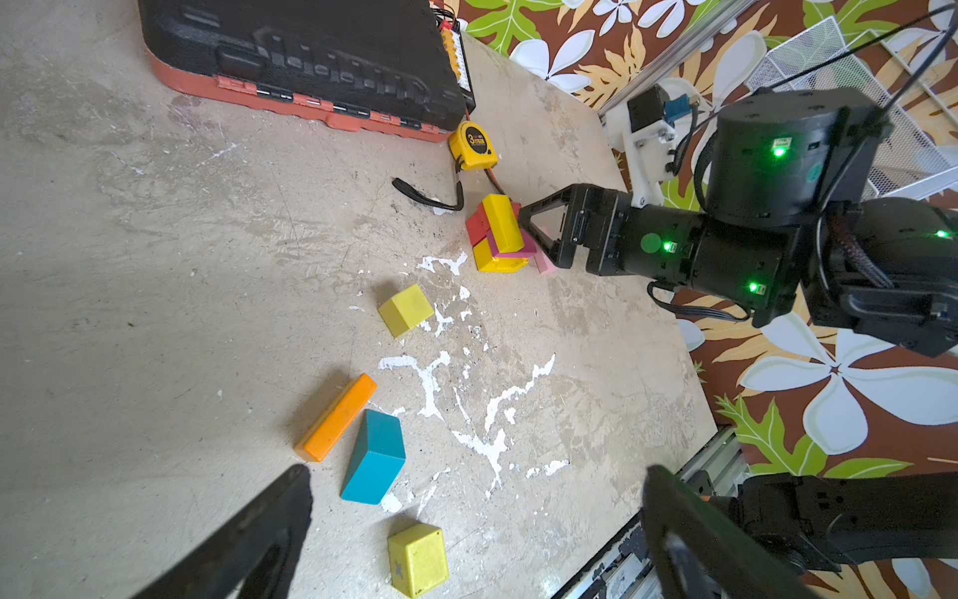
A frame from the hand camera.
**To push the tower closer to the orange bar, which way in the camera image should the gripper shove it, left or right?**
left

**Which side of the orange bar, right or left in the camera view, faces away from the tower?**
left

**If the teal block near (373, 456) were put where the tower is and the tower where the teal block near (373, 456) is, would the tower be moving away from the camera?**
no

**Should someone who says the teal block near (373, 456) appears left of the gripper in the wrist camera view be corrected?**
no

